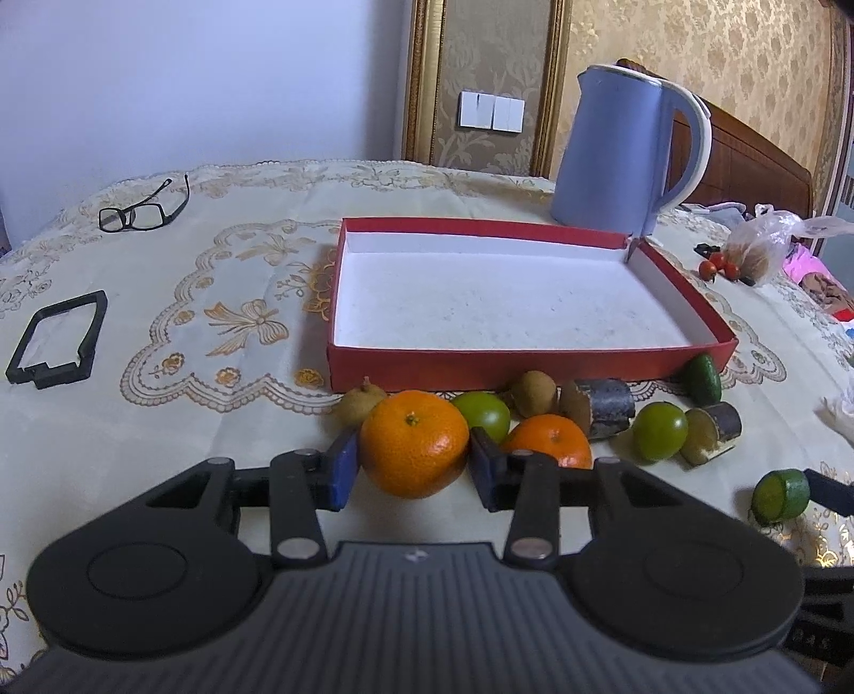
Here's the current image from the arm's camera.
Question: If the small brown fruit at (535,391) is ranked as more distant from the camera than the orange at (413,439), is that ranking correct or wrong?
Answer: correct

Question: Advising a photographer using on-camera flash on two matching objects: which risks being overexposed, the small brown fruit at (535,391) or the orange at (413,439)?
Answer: the orange

